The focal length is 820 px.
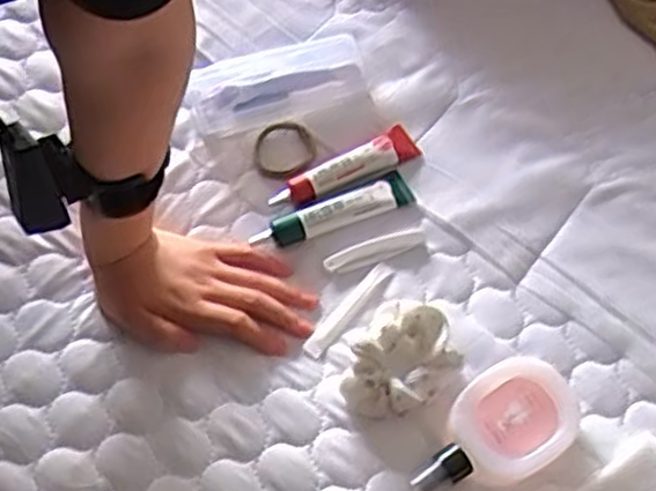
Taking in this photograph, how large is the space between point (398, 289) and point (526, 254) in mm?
105

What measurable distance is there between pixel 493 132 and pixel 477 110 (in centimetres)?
2.5

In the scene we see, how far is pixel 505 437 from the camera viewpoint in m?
0.537

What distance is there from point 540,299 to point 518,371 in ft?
0.251

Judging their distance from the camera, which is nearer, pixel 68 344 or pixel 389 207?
pixel 68 344

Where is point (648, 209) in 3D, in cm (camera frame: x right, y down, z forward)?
(25.5, -2.9, 65.8)

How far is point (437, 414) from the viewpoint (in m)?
0.549

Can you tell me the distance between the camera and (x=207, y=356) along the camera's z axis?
57.3 cm

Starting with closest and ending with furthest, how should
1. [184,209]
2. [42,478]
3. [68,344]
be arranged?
[42,478], [68,344], [184,209]

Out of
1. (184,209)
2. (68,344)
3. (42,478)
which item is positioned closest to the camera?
(42,478)

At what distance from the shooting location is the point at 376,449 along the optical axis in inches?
21.59

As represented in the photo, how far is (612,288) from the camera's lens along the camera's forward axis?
24.06 inches

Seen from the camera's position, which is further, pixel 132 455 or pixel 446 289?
pixel 446 289

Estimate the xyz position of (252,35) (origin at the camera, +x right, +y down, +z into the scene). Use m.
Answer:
(-0.065, -0.181, 0.702)

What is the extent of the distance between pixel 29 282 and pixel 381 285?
0.841 ft

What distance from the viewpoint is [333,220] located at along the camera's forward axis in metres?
0.621

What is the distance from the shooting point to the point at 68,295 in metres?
0.584

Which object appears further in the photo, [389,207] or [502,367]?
[389,207]

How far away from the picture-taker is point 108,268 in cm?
57.6

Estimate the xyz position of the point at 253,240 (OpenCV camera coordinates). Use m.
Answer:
(-0.056, -0.003, 0.614)

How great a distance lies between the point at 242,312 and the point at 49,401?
0.143 meters

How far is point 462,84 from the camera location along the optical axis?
698 millimetres

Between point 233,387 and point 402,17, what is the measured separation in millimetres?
364
